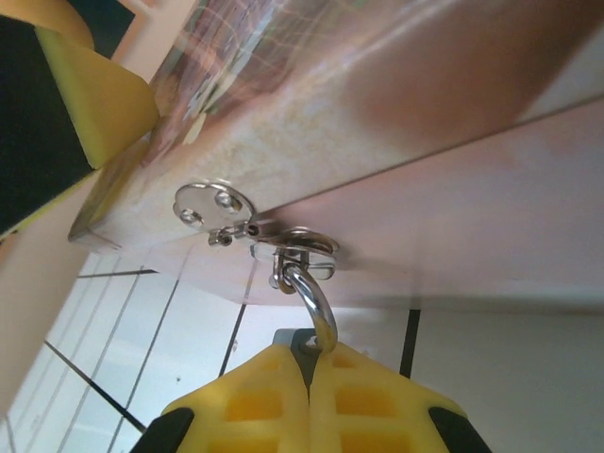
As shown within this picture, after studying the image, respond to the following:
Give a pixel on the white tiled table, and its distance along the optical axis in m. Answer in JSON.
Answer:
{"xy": [491, 377], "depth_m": 0.093}

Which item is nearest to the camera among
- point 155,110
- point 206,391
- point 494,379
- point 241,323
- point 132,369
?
point 206,391

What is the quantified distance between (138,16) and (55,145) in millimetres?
535

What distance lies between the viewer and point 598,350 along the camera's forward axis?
8.0 centimetres

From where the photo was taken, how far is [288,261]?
89 mm

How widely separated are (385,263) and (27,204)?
0.281 ft

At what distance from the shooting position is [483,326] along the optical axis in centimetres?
10.0

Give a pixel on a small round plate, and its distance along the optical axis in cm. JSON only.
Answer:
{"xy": [211, 205], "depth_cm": 7.7}

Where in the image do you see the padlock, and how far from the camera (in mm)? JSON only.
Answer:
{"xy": [316, 300], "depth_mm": 86}

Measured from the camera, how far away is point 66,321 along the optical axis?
49.2 cm

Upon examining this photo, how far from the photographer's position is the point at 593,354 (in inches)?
3.17

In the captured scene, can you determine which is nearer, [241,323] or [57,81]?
[57,81]

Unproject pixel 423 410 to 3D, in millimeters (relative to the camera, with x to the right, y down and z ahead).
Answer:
(20, 30, 62)

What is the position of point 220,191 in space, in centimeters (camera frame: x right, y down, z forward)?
(-1.6, -0.8, 7.2)

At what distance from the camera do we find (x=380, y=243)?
0.080 metres

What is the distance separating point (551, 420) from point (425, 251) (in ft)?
0.155

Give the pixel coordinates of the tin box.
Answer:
[396,113]

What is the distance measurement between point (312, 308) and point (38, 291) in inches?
26.37

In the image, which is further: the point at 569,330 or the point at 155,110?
the point at 155,110

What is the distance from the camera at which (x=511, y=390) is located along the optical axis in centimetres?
8.9

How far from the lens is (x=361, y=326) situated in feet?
0.427
